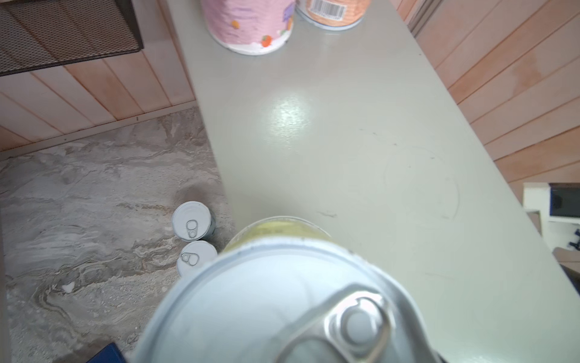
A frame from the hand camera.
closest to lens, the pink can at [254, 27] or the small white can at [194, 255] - The pink can
